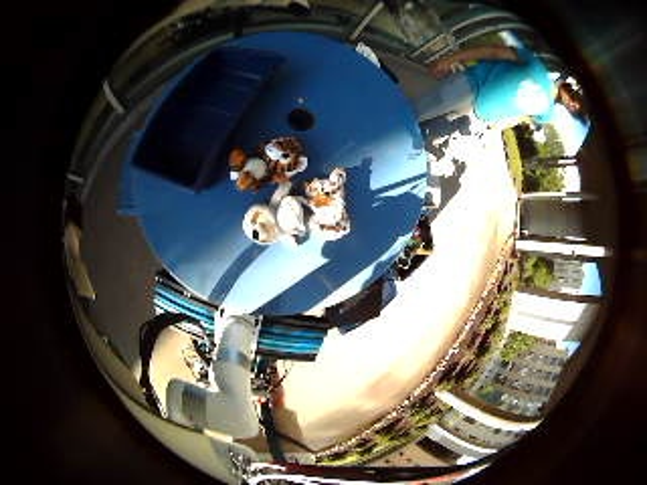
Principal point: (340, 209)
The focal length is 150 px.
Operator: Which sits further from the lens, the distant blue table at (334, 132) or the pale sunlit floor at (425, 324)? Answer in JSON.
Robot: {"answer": "pale sunlit floor"}
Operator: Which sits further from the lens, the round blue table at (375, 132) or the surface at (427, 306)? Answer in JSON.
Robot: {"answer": "surface at (427, 306)"}
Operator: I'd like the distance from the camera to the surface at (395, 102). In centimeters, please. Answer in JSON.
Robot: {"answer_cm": 49.9}
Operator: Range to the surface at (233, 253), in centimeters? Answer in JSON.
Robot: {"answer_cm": 31.3}
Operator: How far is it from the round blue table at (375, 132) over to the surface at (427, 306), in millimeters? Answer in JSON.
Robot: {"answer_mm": 2270}
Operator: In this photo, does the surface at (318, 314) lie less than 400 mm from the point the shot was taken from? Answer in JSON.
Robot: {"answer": false}
